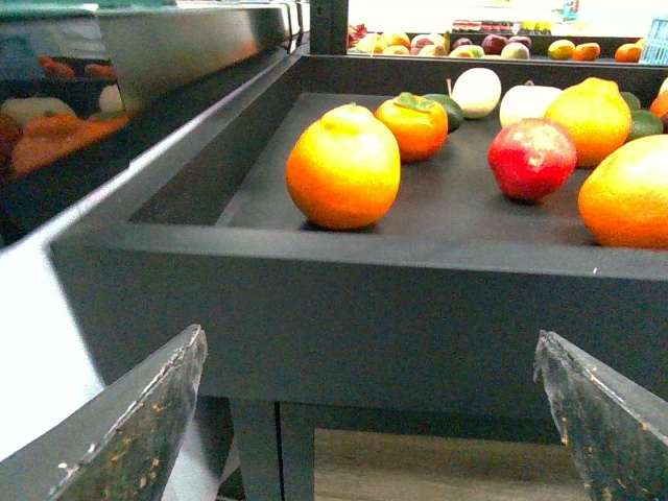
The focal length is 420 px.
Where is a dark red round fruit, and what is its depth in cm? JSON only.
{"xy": [533, 158], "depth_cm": 35.0}
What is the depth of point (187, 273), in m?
0.180
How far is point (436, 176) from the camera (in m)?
0.443
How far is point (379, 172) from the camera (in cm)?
28.9
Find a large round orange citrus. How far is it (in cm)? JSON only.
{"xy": [344, 167], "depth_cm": 28.0}
